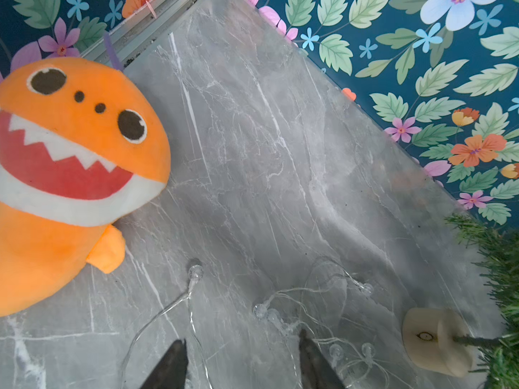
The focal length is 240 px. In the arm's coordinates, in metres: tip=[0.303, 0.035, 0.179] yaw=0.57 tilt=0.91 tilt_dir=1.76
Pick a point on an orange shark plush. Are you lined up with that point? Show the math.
Orange shark plush: pixel (78, 150)
Going straight down, the gripper lands at: (175, 326)
Gap right in the picture ~ -0.088 m
Gap up in the picture ~ 0.106 m
Picture right, in the arm's axes = (cos(yaw), sin(yaw)) = (cos(0.57), sin(0.57)) = (0.842, 0.540)
Picture up, in the arm's axes = (-sin(yaw), cos(yaw)) = (-0.540, 0.842)
Move = gap right * picture right + gap up * picture up = -0.088 * (0.842, 0.540) + 0.106 * (-0.540, 0.842) = (-0.131, 0.042) m
New position = tip + move = (0.303, 0.035) + (-0.131, 0.042) = (0.172, 0.077) m
Length of the move = sqrt((-0.131)**2 + 0.042**2) = 0.138 m
Lined up (within 0.02 m)? 0.138 >= 0.02, so no
